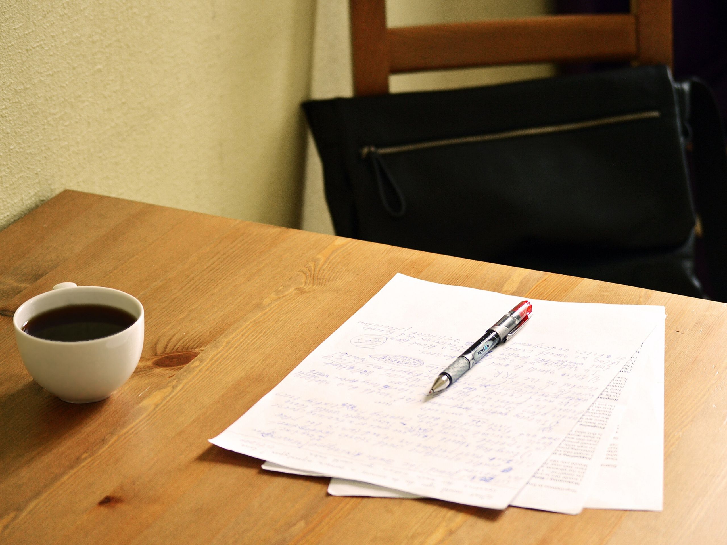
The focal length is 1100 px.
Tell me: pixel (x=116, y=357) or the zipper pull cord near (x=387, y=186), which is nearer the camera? pixel (x=116, y=357)
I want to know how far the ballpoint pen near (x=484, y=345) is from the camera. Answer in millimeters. 781
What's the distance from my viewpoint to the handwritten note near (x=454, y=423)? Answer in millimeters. 717
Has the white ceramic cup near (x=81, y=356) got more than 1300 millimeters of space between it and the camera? Nope
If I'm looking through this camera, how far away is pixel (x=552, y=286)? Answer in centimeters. 86.8
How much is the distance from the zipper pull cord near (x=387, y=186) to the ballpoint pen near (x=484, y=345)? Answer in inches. 21.5
